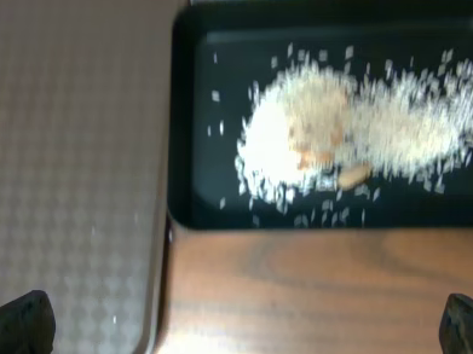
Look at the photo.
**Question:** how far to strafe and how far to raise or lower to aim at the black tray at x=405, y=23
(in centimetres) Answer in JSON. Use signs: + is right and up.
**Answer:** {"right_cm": 13.6, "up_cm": 5.7}

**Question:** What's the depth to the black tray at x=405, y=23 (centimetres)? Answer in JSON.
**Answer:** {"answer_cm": 32.8}

